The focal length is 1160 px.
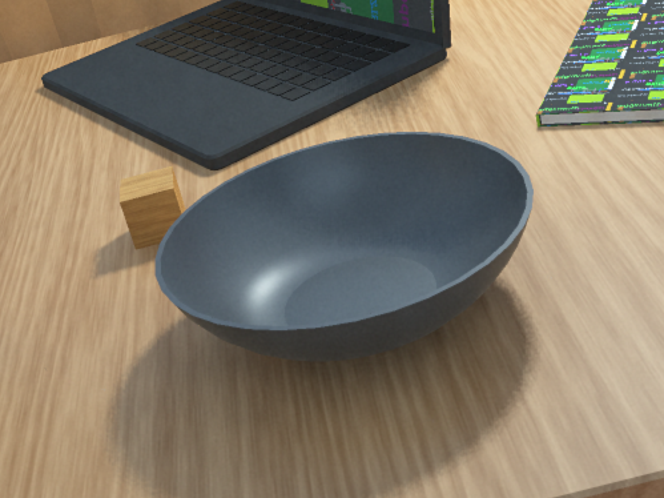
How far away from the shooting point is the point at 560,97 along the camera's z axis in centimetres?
74.7

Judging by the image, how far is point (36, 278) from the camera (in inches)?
27.92

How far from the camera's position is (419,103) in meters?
0.814

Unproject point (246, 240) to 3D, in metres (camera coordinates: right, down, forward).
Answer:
(-0.047, -0.005, 0.640)

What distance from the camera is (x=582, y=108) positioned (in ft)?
2.383

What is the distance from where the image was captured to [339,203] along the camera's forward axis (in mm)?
658

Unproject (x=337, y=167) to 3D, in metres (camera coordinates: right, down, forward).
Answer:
(0.003, -0.047, 0.661)

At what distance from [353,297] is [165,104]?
34.6 centimetres

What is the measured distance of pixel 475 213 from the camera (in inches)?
24.16

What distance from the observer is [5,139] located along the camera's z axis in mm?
935

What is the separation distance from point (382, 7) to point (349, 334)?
47.2cm

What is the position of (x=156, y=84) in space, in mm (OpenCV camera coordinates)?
(-142, -133, 933)

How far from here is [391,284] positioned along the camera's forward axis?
0.606m

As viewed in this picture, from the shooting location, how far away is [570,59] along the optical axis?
2.619 feet
